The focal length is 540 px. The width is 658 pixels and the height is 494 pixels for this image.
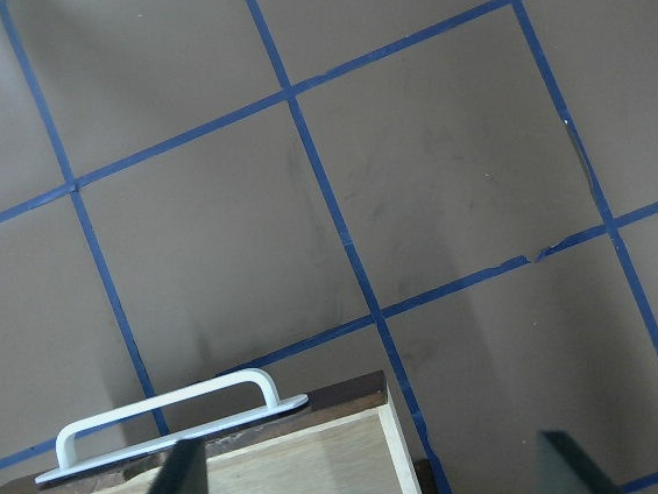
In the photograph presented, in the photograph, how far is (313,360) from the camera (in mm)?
540

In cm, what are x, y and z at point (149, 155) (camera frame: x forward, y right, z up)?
(55.3, -18.4, 9.4)

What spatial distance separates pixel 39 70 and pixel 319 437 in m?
0.469

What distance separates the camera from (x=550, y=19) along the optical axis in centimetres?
52.1

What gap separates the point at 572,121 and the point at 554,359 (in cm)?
23.1

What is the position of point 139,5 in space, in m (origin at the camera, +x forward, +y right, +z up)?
(0.554, -0.196, 0.249)

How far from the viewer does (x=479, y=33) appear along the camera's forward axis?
0.527 m

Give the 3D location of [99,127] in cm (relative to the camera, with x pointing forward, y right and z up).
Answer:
(55.7, -23.7, 12.4)

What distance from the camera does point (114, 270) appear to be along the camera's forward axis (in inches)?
21.89

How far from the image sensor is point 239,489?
41.9 cm

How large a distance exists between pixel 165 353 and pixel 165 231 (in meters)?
0.125

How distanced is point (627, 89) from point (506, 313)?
24.6 centimetres

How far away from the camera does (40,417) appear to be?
1.846 ft

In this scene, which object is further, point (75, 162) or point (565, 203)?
point (75, 162)

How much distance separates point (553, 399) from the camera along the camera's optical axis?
52.1 cm

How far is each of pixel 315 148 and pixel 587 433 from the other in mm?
385

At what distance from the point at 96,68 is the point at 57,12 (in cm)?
7.4

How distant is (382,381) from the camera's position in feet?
1.250

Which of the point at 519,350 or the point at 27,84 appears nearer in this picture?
the point at 519,350

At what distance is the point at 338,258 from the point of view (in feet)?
1.765
